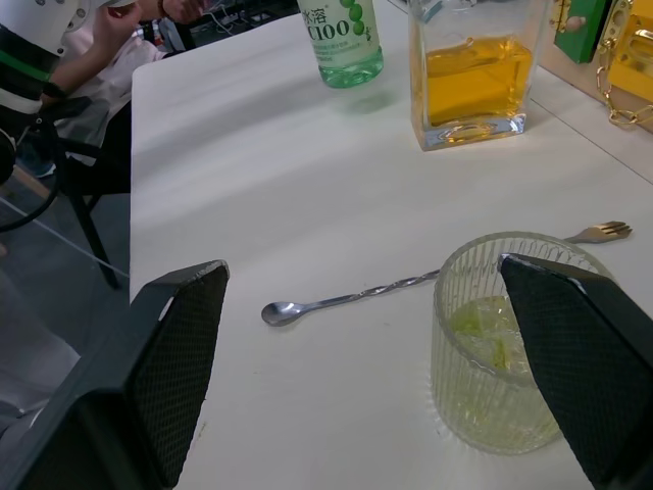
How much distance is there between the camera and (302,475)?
0.207 meters

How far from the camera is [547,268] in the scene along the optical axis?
0.083m

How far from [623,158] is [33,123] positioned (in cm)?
49.2

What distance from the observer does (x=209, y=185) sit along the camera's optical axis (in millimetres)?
383

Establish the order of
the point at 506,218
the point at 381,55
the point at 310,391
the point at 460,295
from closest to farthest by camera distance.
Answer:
the point at 460,295 < the point at 310,391 < the point at 506,218 < the point at 381,55

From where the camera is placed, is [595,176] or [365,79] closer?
[595,176]

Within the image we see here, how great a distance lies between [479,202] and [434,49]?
0.399 feet

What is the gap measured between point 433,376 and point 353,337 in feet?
0.201

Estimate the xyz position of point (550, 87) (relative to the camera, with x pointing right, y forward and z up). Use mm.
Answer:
(219, 385, 151)

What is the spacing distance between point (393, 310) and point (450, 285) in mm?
93

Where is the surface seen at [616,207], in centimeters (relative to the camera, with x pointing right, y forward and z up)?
(20.7, 28.1, 2.5)

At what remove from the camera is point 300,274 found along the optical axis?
0.293 m

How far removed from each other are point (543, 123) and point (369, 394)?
0.291m

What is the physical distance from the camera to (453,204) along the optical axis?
1.027 ft

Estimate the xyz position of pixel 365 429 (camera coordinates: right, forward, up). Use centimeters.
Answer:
(2.2, 21.8, -10.2)

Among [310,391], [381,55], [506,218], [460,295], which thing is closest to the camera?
[460,295]

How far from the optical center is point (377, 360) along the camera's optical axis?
24.2cm

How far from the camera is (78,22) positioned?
1.101 ft

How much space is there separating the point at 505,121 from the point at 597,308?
1.053 ft

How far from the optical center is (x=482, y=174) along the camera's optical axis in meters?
0.331

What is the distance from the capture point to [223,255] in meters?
0.319

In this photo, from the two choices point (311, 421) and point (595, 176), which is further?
point (595, 176)

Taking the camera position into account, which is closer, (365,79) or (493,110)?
(493,110)
